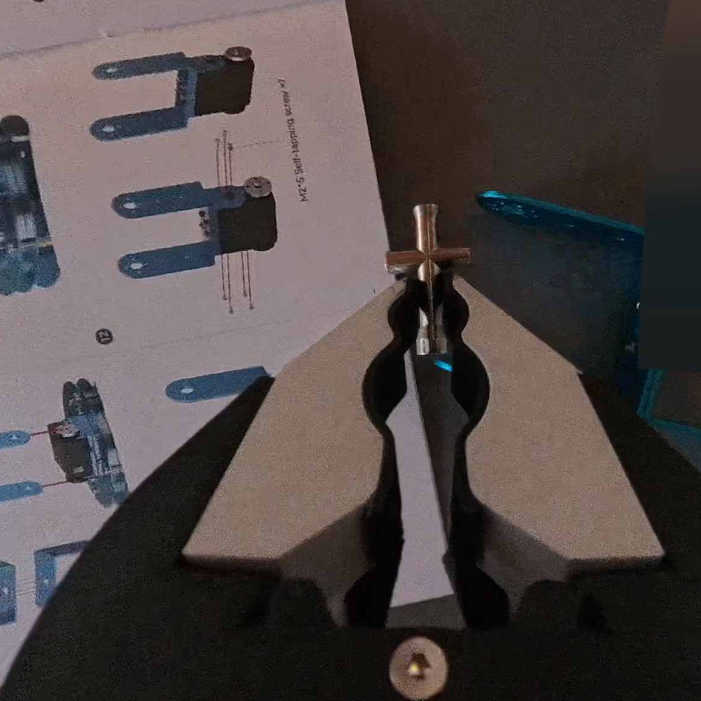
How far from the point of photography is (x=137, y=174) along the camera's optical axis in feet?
0.541

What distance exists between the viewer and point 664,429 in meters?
0.158

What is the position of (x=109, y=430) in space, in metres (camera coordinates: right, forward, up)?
(-0.076, 0.180, -0.025)

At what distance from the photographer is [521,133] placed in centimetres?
15.7

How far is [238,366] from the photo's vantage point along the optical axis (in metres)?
0.172

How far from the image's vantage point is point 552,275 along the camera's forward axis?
0.160m

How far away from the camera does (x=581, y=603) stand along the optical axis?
2.28 inches

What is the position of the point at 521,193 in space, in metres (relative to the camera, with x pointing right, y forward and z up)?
(0.060, 0.159, 0.055)

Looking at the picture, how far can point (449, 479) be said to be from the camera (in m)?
0.172

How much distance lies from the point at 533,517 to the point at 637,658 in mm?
21

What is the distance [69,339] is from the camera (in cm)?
17.5

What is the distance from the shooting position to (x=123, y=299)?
0.562 feet

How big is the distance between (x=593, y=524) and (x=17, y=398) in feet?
0.591

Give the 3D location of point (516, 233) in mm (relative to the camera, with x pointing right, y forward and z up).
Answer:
(59, 161, 41)
